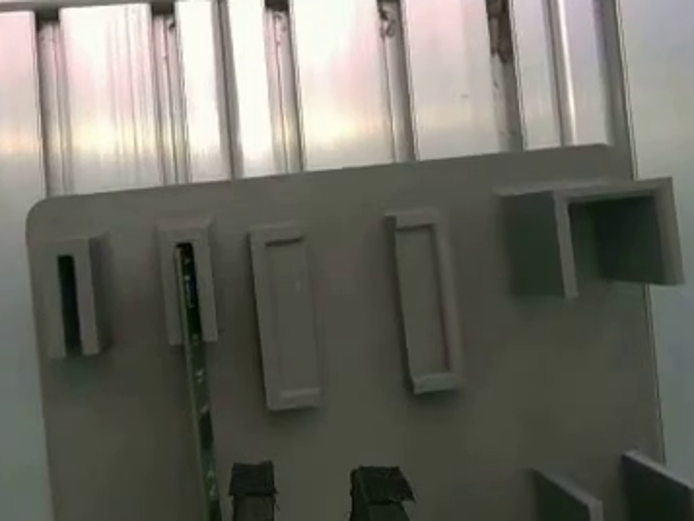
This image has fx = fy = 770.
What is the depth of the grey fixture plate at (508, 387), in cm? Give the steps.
Physical size ≈ 20.7 cm
Edges: (47, 437), (654, 378)
Size in pixels = sqrt((654 - 47)^2 + (437 - 378)^2) = 610 px
Depth = focal length * physical size / size in pixels = 770 * 20.7 / 610 = 26.1 cm
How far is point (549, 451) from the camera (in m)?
0.26
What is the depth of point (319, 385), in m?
0.25
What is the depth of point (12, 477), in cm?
25.5
